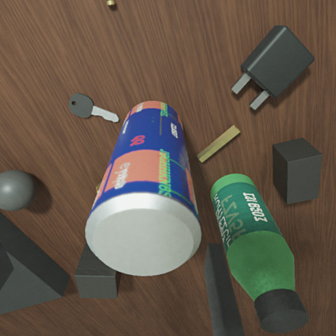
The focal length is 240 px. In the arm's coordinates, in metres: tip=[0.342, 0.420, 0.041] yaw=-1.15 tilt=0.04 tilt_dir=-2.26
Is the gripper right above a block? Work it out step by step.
Block: at (296, 170)
Spot straight below the gripper: (114, 227)
Gap right in the image ≈ 0.138 m
Gap up in the image ≈ -0.035 m (measured in the arm's xy plane; from this camera angle, the point appears above the landing spot)
Image right, in the arm's axes = (cos(yaw), sin(yaw)) = (cos(-1.15), sin(-1.15)) = (0.408, -0.913)
Image up, in the arm's axes = (-sin(yaw), cos(yaw)) = (0.913, 0.408)
Move = gap right × image right + gap up × image up = 0.138 × (0.408, -0.913) + (-0.035) × (0.913, 0.408) = (0.024, -0.140) m
New position = tip + move = (0.342, 0.420) + (0.024, -0.140) = (0.366, 0.280) m
Length of the move = √(0.024² + (-0.140)²) = 0.142 m
Lined up (within 0.02 m)? 0.142 ≥ 0.02, so no
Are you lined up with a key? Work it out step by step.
Key: at (89, 108)
Spot straight below the gripper: (114, 227)
Gap right in the image ≈ -0.043 m
Gap up in the image ≈ 0.007 m
Image right, in the arm's axes = (cos(yaw), sin(yaw)) = (cos(-1.15), sin(-1.15)) = (0.408, -0.913)
Image up, in the arm's axes = (-sin(yaw), cos(yaw)) = (0.913, 0.408)
Move = gap right × image right + gap up × image up = -0.043 × (0.408, -0.913) + 0.007 × (0.913, 0.408) = (-0.011, 0.042) m
New position = tip + move = (0.342, 0.420) + (-0.011, 0.042) = (0.331, 0.462) m
Length of the move = √((-0.011)² + 0.042²) = 0.043 m
Lined up (within 0.02 m)? 0.043 ≥ 0.02, so no
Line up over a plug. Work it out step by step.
Plug: at (274, 64)
Spot straight below the gripper: (114, 227)
Gap right in the image ≈ 0.102 m
Gap up in the image ≈ 0.047 m
Image right, in the arm's axes = (cos(yaw), sin(yaw)) = (cos(-1.15), sin(-1.15)) = (0.408, -0.913)
Image up, in the arm's axes = (-sin(yaw), cos(yaw)) = (0.913, 0.408)
Move = gap right × image right + gap up × image up = 0.102 × (0.408, -0.913) + 0.047 × (0.913, 0.408) = (0.085, -0.074) m
New position = tip + move = (0.342, 0.420) + (0.085, -0.074) = (0.427, 0.346) m
Length of the move = √(0.085² + (-0.074)²) = 0.113 m
Lined up before the move (within 0.02 m)? 0.113 ≥ 0.02, so no
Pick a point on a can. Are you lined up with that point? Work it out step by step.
Can: at (146, 197)
Spot straight below the gripper: (114, 227)
Gap right in the image ≈ 0.014 m
Gap up in the image ≈ 0.014 m
Image right, in the arm's axes = (cos(yaw), sin(yaw)) = (cos(-1.15), sin(-1.15)) = (0.408, -0.913)
Image up, in the arm's axes = (-sin(yaw), cos(yaw)) = (0.913, 0.408)
Move = gap right × image right + gap up × image up = 0.014 × (0.408, -0.913) + 0.014 × (0.913, 0.408) = (0.018, -0.007) m
New position = tip + move = (0.342, 0.420) + (0.018, -0.007) = (0.360, 0.413) m
Length of the move = √(0.018² + (-0.007)²) = 0.019 m
Lined up (within 0.02 m)? 0.019 < 0.02, so yes
